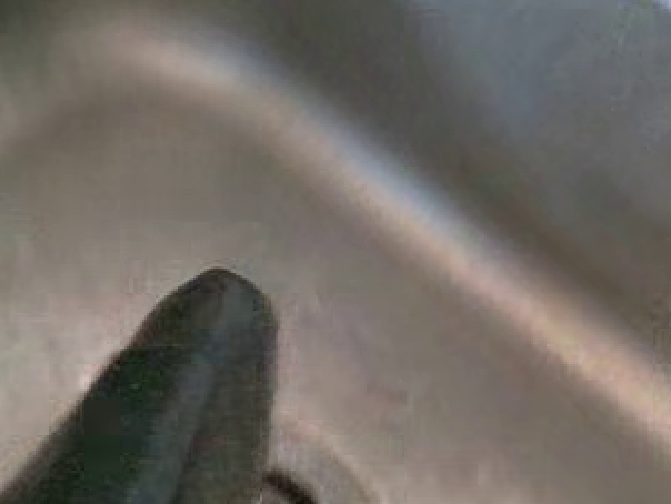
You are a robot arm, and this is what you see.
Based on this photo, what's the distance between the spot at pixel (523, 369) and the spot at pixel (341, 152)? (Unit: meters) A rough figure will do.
0.11 m
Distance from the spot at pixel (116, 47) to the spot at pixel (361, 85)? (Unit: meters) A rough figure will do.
0.09 m
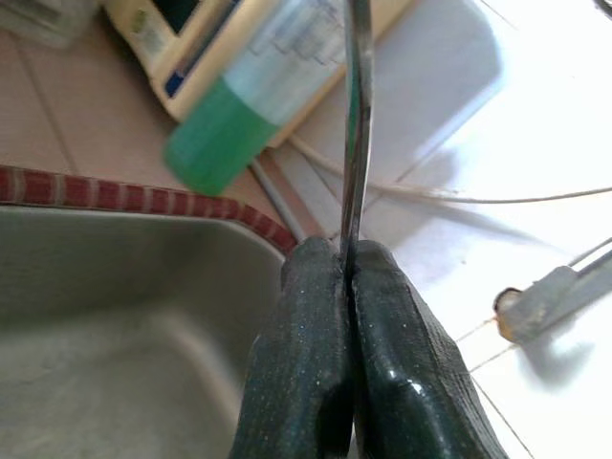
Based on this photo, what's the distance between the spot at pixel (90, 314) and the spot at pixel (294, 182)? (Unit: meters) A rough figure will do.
0.25 m
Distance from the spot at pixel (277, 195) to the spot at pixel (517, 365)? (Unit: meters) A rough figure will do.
0.28 m
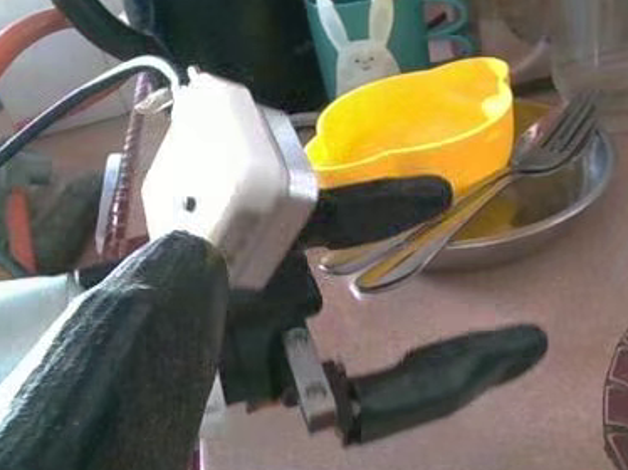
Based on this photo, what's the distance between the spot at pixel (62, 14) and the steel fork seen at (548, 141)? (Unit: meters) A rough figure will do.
0.36 m
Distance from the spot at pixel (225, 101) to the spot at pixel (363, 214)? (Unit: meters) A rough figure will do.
0.09 m
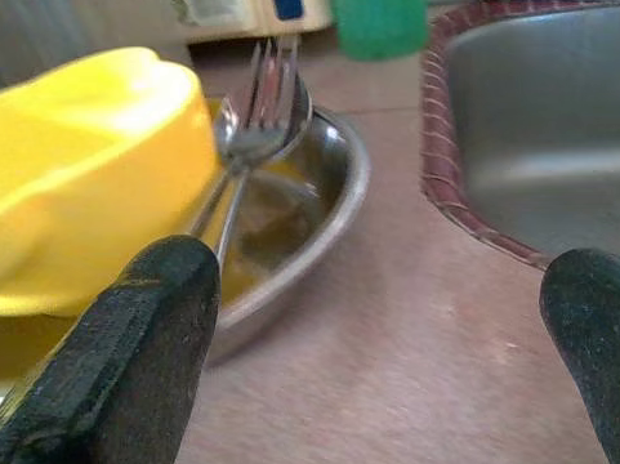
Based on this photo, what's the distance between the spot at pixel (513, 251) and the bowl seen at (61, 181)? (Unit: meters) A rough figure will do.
0.13 m
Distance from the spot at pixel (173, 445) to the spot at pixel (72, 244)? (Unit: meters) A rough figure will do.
0.08 m
